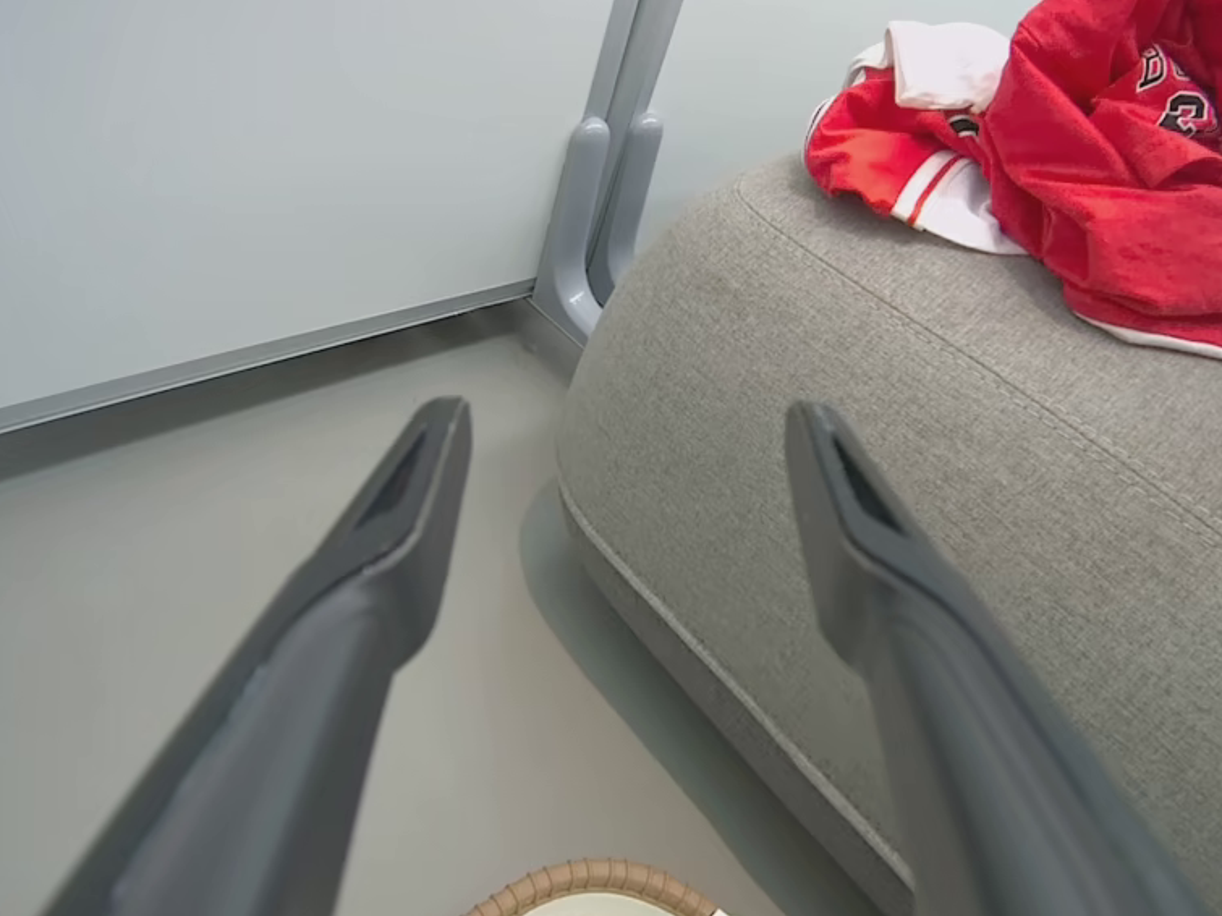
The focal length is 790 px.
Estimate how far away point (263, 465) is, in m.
0.585
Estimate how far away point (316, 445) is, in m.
0.614
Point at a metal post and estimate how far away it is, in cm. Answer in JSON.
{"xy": [606, 151], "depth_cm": 70.7}
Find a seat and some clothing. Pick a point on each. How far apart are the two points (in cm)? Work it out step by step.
Seat: pixel (1106, 554), depth ~ 28.6 cm
Clothing: pixel (1153, 180), depth ~ 30.9 cm
Difference across the image ~ 14.8 cm
Depth difference = 30.9 - 28.6 = 2.3 cm
Distance = sqrt(difference across the image**2 + depth difference**2) = sqrt(14.8**2 + 2.3**2) = 15.0 cm
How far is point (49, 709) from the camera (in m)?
0.417
